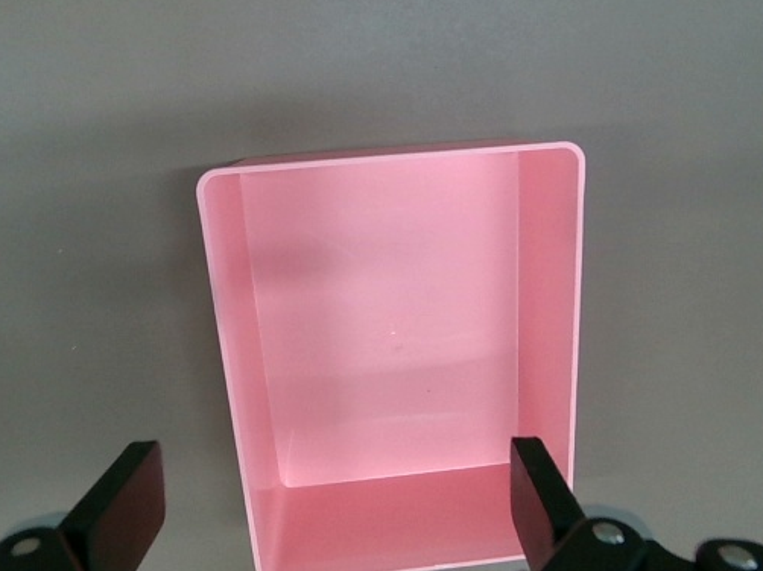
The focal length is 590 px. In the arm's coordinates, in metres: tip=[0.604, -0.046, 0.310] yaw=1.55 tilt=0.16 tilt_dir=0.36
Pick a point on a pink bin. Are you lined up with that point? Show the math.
Pink bin: at (394, 286)
Spot straight below the gripper: (334, 208)
Gap right in the picture ≈ 0.047 m
Gap up in the picture ≈ -0.068 m
Picture right, in the arm's axes = (cos(yaw), sin(yaw)) = (cos(1.55), sin(1.55)) = (0.021, 1.000)
Picture up, in the arm's axes = (-sin(yaw), cos(yaw)) = (-1.000, 0.021)
Move = gap right * picture right + gap up * picture up = 0.047 * (0.021, 1.000) + (-0.068) * (-1.000, 0.021) = (0.069, 0.046) m
Goal = tip + move = (0.604, -0.046) + (0.069, 0.046) = (0.673, 0.000) m
Distance to move = sqrt(0.069^2 + 0.046^2) = 0.083 m
Lined up (within 0.02 m)? 0.083 >= 0.02, so no
